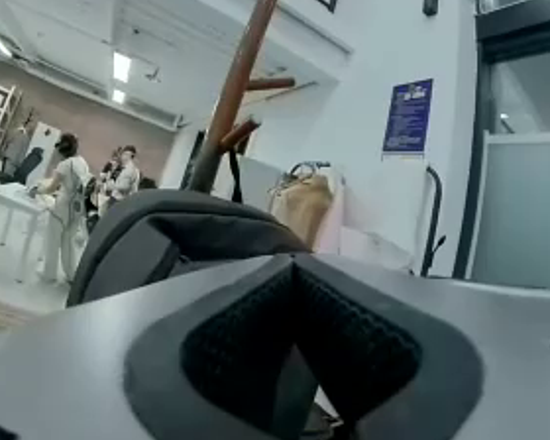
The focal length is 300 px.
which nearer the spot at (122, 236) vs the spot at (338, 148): The spot at (122, 236).
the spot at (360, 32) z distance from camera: 2.05 metres.
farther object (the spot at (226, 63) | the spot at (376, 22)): The spot at (226, 63).
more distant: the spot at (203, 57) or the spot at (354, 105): The spot at (203, 57).
